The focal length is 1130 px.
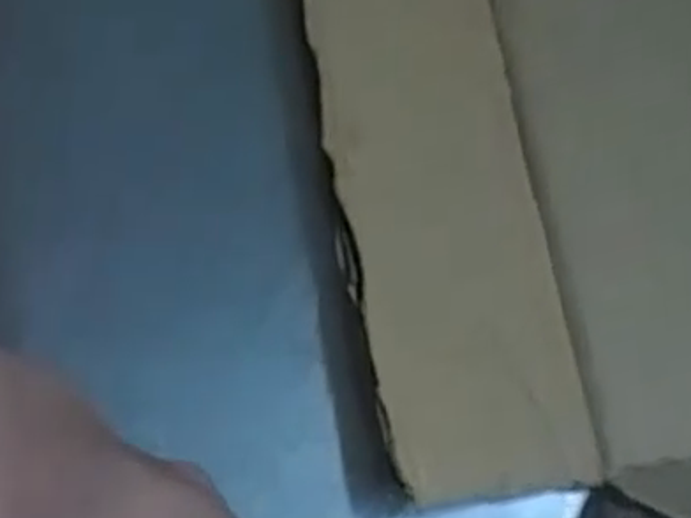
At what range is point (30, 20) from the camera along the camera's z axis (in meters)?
0.288

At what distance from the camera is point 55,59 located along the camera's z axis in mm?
304

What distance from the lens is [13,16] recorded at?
0.947 ft

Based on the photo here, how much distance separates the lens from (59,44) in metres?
0.297
